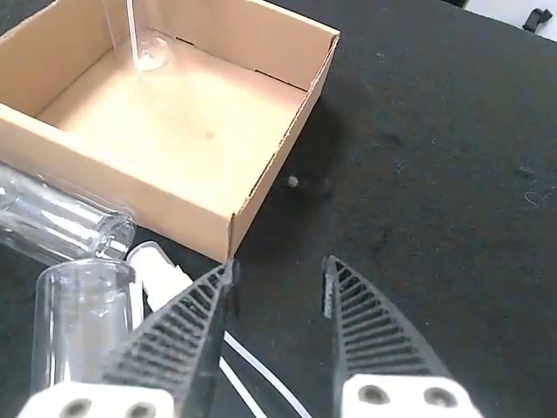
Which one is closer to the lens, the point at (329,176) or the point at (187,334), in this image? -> the point at (187,334)
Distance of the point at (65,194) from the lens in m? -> ~0.219 m
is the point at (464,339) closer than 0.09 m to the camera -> no
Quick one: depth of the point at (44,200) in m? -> ~0.214 m
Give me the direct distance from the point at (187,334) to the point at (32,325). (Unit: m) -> ~0.153 m
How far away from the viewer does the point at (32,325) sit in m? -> ~0.204 m
